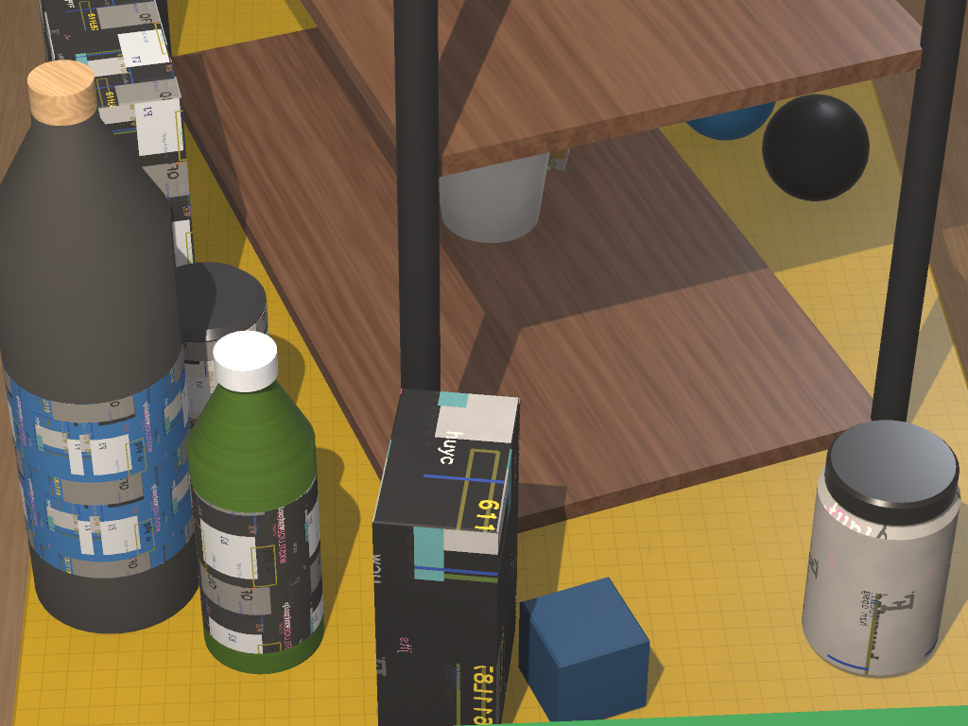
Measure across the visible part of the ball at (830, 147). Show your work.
True size ≈ 6.5 cm
Endpoints: (762, 147), (869, 147)
Apparent size = 869 − 762 = 107 px
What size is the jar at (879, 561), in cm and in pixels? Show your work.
True size ≈ 13.0 cm
Endpoints: (863, 673), (899, 422)
Apparent size = √((899 − 863)² + (673 − 422)²) = 254 px
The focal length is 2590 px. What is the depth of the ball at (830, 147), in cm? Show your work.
Depth = focal length × true size ÷ apparent size = 2590 × 6.5 ÷ 107 = 157.3 cm
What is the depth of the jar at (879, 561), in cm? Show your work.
Depth = focal length × true size ÷ apparent size = 2590 × 13.0 ÷ 254 = 132.6 cm
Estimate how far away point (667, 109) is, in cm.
125.2
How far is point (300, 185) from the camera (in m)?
1.619
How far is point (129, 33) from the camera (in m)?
1.395
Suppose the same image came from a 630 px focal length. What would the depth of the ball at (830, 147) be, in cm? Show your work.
Depth = focal length × true size ÷ apparent size = 630 × 6.5 ÷ 107 = 38.3 cm
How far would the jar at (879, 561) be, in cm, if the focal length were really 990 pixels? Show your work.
Depth = focal length × true size ÷ apparent size = 990 × 13.0 ÷ 254 = 50.7 cm
